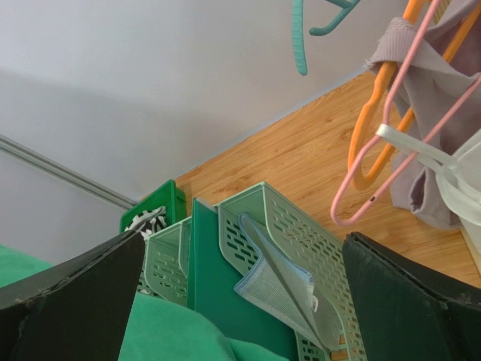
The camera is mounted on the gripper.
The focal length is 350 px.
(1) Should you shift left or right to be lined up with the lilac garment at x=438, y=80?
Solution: Right.
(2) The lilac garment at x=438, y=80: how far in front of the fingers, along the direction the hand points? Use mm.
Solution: 140 mm.
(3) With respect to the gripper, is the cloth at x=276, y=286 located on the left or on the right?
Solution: Right.
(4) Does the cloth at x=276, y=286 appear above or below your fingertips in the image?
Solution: Below.
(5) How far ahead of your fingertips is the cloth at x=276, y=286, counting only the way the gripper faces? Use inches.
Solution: 5.1 in.
